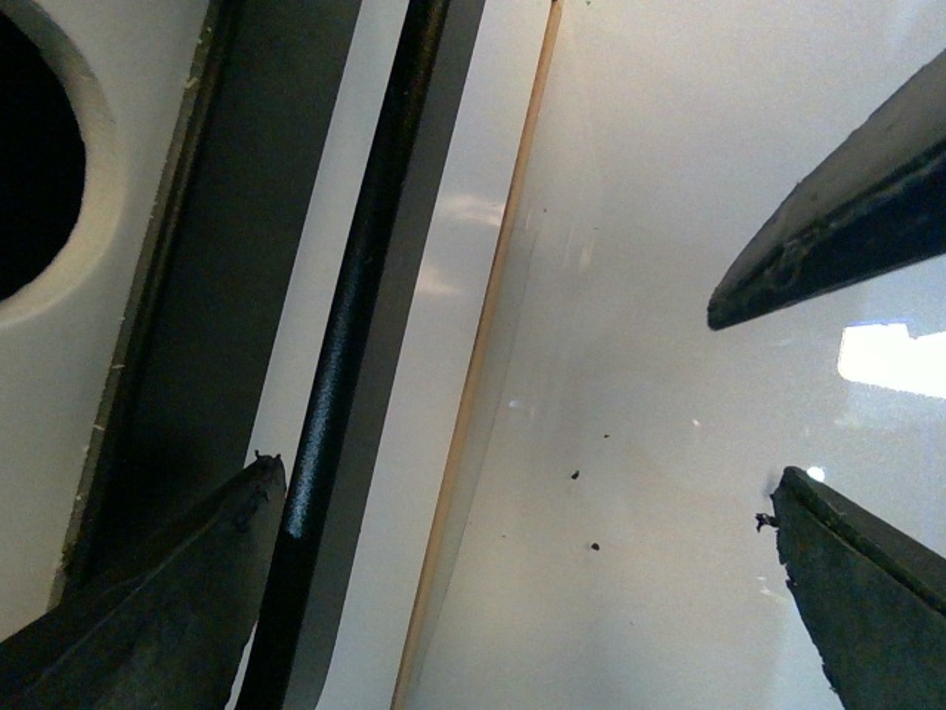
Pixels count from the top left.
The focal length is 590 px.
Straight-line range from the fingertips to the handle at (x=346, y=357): 4.0cm.
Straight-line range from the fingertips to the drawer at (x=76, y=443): 6.9cm.
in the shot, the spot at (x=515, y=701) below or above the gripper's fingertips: Below.
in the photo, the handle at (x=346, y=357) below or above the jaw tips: Above.
